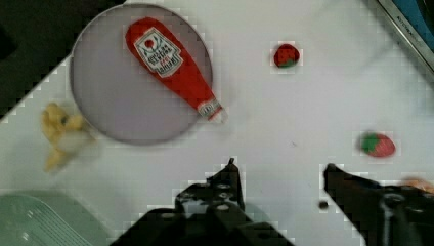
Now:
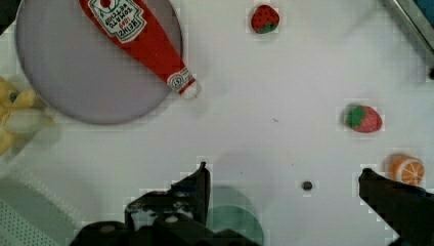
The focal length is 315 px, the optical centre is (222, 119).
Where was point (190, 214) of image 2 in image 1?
on the gripper
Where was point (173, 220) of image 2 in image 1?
on the gripper
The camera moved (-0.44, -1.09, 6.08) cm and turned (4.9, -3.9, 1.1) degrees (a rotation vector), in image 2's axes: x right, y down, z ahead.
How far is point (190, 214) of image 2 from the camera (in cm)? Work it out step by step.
Same point in image 1: it moves with the camera, so can't triangulate
Depth by eye ≈ 10.8 cm
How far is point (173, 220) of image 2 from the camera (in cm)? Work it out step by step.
Same point in image 1: it moves with the camera, so can't triangulate
Depth by eye ≈ 9.9 cm
